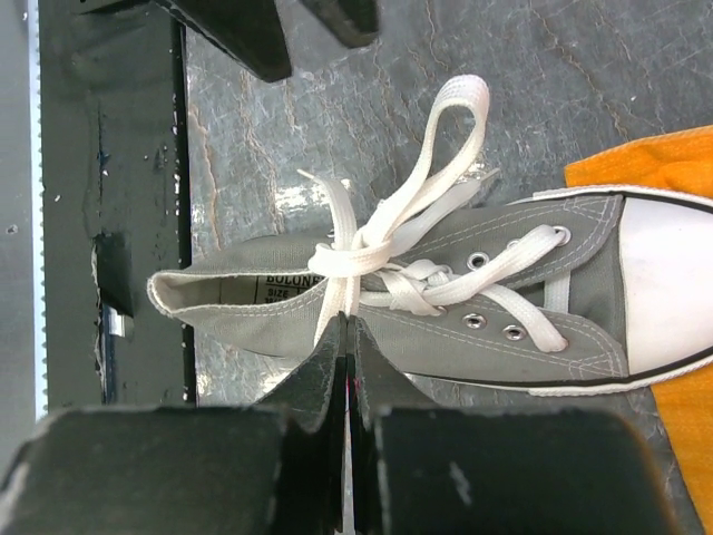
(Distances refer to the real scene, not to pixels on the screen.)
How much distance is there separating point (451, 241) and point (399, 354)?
0.182 ft

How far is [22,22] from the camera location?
0.327 metres

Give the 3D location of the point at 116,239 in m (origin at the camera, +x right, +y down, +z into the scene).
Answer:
(-0.160, -0.020, 0.292)

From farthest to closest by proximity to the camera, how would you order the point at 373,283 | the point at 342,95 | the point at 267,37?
the point at 342,95 > the point at 373,283 > the point at 267,37

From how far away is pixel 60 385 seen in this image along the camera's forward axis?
0.982ft

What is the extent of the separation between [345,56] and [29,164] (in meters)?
0.249

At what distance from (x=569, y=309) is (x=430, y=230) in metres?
0.065

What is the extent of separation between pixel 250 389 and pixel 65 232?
17.8 cm

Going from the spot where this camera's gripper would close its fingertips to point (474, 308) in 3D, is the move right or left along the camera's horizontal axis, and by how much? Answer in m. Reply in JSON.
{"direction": "right", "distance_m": 0.049}

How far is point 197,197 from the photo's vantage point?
0.278m

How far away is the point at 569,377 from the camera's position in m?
0.182

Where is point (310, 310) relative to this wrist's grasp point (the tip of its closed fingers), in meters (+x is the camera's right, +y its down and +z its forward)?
(-0.018, -0.002, 0.045)

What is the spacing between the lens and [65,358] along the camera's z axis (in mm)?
299

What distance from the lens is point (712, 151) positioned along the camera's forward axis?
186mm

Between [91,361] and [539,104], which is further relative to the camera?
[91,361]

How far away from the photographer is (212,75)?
0.279 m

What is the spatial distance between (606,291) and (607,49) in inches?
4.98

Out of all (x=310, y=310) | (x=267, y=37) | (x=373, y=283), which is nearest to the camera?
(x=267, y=37)

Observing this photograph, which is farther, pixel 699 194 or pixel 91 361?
pixel 91 361

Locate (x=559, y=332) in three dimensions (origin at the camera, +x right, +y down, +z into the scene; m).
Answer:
(0.080, 0.025, 0.169)

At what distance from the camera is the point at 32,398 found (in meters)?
0.308

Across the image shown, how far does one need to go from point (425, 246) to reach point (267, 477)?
16.3cm

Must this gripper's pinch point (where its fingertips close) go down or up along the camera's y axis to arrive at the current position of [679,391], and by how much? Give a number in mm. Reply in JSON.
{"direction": "down", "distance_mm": 33}

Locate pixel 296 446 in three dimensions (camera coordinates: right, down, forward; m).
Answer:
(-0.006, 0.017, 0.042)

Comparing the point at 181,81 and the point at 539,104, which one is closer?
the point at 539,104

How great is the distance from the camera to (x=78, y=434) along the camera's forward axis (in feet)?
0.108

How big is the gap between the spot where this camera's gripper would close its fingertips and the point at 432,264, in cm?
4.7
